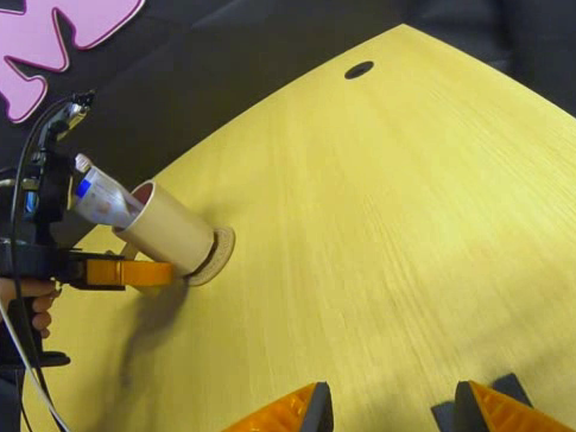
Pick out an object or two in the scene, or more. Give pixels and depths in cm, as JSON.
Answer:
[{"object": "yellow desktop", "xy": [454, 237], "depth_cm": 26.5}, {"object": "coaster", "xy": [215, 255], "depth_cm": 44.0}]

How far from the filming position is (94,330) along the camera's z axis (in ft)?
1.788

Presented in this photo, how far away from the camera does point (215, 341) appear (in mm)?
354

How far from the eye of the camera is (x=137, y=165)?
0.796 meters

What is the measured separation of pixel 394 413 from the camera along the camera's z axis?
20.5 centimetres

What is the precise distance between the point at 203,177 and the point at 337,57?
1.182 ft

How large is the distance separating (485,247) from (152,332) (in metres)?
0.387

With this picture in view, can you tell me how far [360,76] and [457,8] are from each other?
0.278 metres

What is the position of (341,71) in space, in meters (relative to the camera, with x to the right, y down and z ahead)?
(0.081, -0.284, 0.615)

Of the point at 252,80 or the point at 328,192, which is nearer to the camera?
the point at 328,192

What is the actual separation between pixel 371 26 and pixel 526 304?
0.657 m

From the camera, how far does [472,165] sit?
30.0 cm

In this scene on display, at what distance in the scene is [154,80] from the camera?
65.6 centimetres

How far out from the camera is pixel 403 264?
0.921ft

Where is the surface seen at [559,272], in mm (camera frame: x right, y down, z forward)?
(167, 41, 191)

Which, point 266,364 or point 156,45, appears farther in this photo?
point 156,45

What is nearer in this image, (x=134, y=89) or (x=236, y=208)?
(x=236, y=208)

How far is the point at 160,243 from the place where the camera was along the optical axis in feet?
1.329
